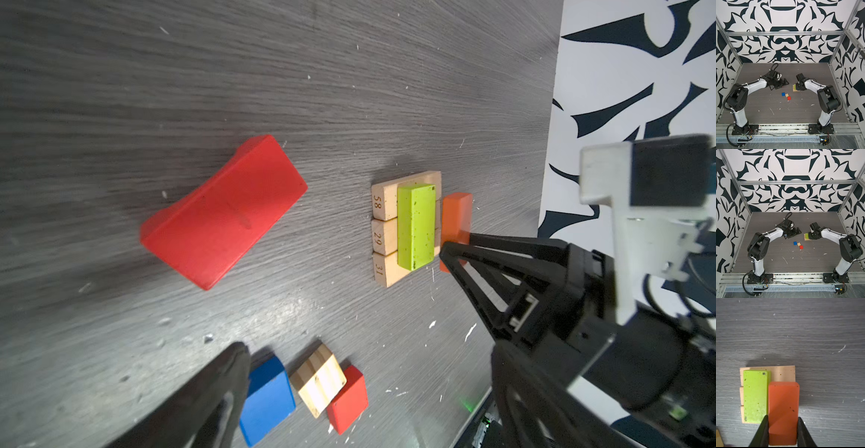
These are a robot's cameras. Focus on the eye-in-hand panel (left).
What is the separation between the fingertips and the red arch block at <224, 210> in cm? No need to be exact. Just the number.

8

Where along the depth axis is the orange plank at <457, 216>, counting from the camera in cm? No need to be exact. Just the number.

19

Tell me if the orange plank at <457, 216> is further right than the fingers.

yes

